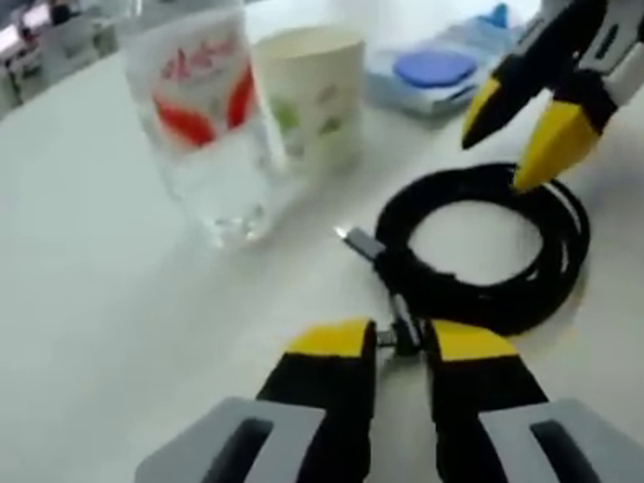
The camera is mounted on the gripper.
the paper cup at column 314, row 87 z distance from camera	17.0 cm
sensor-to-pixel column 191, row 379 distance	13.3 cm
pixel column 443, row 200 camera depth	18.0 cm
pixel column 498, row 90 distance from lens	16.5 cm
